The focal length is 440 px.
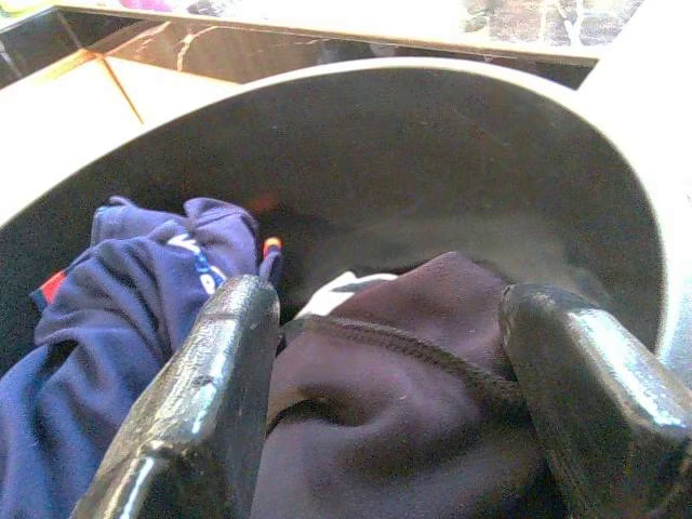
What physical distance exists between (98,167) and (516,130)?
0.24 m

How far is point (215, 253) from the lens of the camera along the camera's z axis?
9.52 inches

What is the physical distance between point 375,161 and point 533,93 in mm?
93

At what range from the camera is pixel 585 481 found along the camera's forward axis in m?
0.07

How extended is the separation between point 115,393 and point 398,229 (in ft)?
0.57

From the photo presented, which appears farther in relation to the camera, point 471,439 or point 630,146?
point 630,146

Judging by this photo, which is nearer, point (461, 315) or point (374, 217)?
point (461, 315)

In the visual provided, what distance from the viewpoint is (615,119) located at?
6.07 inches

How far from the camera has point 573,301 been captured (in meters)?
0.08

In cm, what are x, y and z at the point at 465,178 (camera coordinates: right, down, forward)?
(5.8, -4.2, 22.9)

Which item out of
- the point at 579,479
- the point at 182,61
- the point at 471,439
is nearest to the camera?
the point at 579,479

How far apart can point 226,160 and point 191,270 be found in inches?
3.94

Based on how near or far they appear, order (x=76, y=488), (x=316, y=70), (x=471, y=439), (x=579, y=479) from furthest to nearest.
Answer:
(x=316, y=70) > (x=76, y=488) > (x=471, y=439) > (x=579, y=479)

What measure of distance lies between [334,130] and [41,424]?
7.21 inches

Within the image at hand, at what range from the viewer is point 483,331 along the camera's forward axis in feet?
0.37

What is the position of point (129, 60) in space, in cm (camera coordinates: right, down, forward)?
(-38.0, -33.9, 74.4)

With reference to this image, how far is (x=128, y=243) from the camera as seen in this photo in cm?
19.4

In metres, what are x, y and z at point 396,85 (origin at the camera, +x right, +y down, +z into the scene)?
(0.021, -0.083, 0.211)

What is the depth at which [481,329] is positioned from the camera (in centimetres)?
11.4

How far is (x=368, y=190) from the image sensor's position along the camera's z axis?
0.26 metres

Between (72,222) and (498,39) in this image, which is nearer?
(72,222)

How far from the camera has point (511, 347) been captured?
97 mm

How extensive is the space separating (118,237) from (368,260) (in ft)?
0.48
